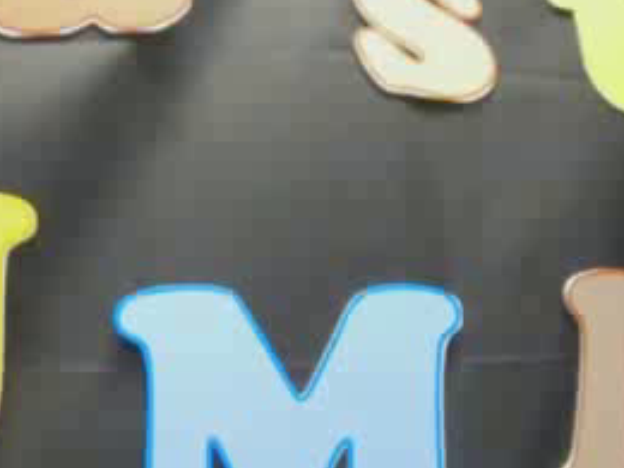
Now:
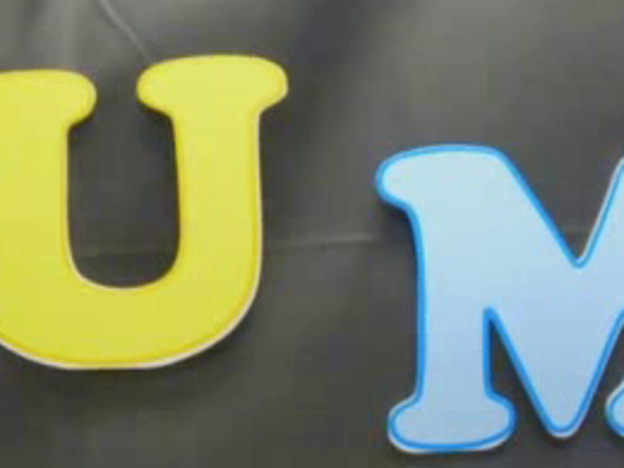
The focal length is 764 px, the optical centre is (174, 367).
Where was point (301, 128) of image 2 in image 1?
[53, 260]
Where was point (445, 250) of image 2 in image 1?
[173, 385]
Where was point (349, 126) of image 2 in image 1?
[96, 260]
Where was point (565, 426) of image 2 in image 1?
out of view
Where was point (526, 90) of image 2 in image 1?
[268, 229]
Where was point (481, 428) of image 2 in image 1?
out of view
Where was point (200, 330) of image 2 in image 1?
out of view
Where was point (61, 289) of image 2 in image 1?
out of view
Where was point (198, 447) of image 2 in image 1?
out of view
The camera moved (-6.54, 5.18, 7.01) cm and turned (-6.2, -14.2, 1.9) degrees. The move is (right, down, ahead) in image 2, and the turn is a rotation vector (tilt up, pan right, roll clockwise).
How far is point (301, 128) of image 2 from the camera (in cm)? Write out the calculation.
In image 1: (53, 260)
Lens distortion: too large to triangulate
Estimated depth ~ 69.3 cm
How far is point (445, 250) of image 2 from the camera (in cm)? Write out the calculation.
In image 1: (173, 385)
Lens distortion: too large to triangulate
Estimated depth ~ 67.2 cm
